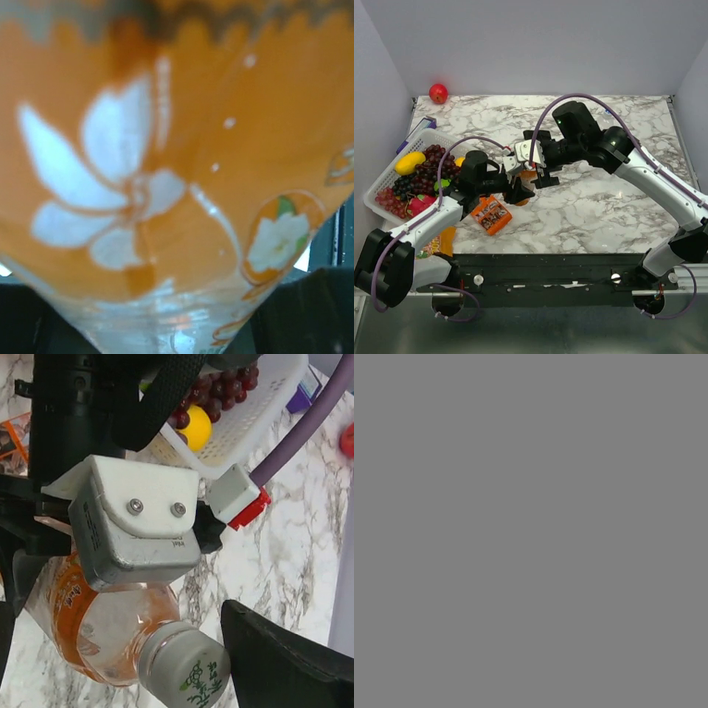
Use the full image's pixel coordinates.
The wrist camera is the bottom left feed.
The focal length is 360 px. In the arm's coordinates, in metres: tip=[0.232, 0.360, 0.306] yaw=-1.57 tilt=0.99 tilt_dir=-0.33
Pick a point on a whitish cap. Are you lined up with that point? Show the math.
Whitish cap: pixel (185, 667)
Going straight down, the gripper lands at: (98, 606)
Gap right in the picture ≈ 0.011 m
Gap up in the picture ≈ -0.017 m
Picture right, in the arm's axes = (cos(yaw), sin(yaw)) = (cos(-1.57), sin(-1.57)) = (0.001, -1.000)
Picture up, in the arm's axes = (-sin(yaw), cos(yaw)) = (1.000, 0.001)
Move = gap right × picture right + gap up × picture up = 0.011 × (0.001, -1.000) + (-0.017) × (1.000, 0.001) = (-0.017, -0.011) m
Goal = tip + move = (0.232, 0.360) + (-0.017, -0.011) = (0.215, 0.349) m
Length of the move = √((-0.017)² + (-0.011)²) = 0.02025 m
Lined up (within 0.02 m)? 0.02025 ≥ 0.02, so no
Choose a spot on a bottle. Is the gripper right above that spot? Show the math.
Bottle: pixel (100, 634)
Going straight down, the gripper lands at: (98, 606)
Gap right in the picture ≈ 0.001 m
Gap up in the picture ≈ -0.013 m
Picture right, in the arm's axes = (cos(yaw), sin(yaw)) = (cos(-1.57), sin(-1.57)) = (0.001, -1.000)
Picture up, in the arm's axes = (-sin(yaw), cos(yaw)) = (1.000, 0.001)
Move = gap right × picture right + gap up × picture up = 0.001 × (0.001, -1.000) + (-0.013) × (1.000, 0.001) = (-0.013, -0.001) m
Goal = tip + move = (0.232, 0.360) + (-0.013, -0.001) = (0.219, 0.359) m
Length of the move = √((-0.013)² + (-0.001)²) = 0.013 m
Lined up (within 0.02 m)? 0.013 < 0.02, so yes
